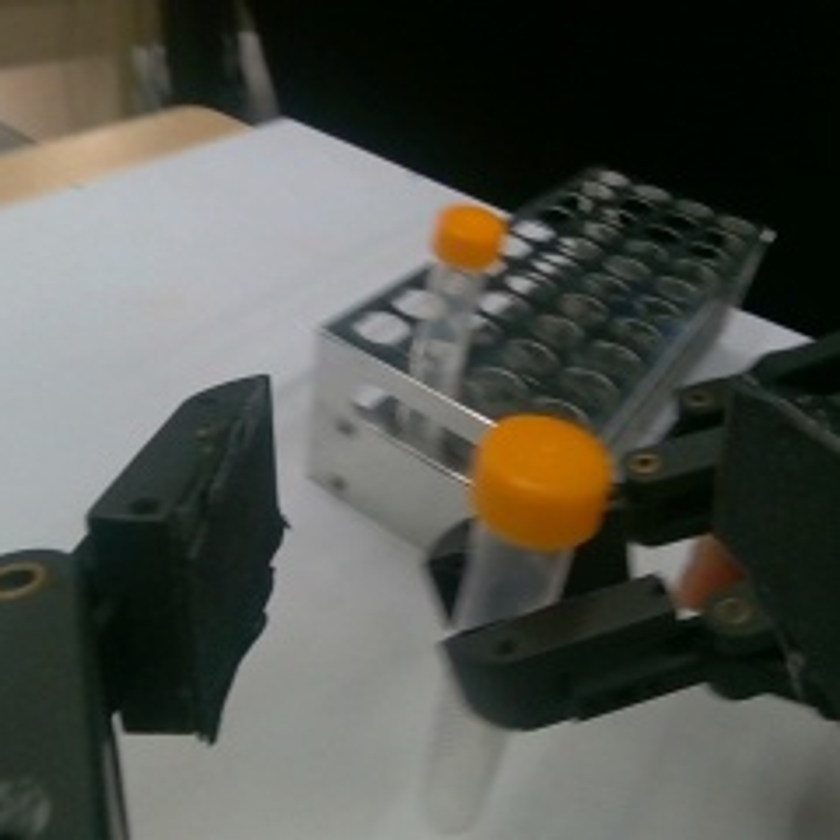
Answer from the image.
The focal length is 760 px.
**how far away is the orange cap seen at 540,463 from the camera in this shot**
About 12.0 cm from the camera.

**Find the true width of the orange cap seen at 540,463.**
2.2 cm or so.

